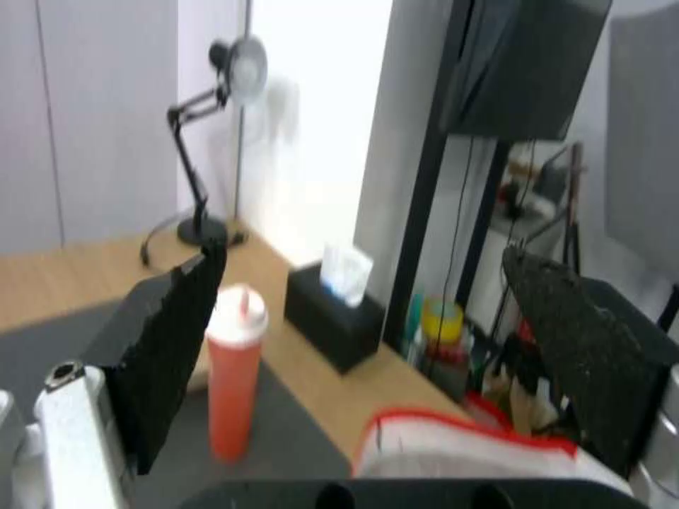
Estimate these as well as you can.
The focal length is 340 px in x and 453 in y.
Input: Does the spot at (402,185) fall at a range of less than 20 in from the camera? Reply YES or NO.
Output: NO
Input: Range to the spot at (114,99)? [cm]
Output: 119.5 cm
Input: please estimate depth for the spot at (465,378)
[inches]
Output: 39.7 in
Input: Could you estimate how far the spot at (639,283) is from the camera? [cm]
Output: 236.0 cm
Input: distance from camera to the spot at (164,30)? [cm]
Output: 124.2 cm
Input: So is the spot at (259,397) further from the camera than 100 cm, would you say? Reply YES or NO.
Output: NO
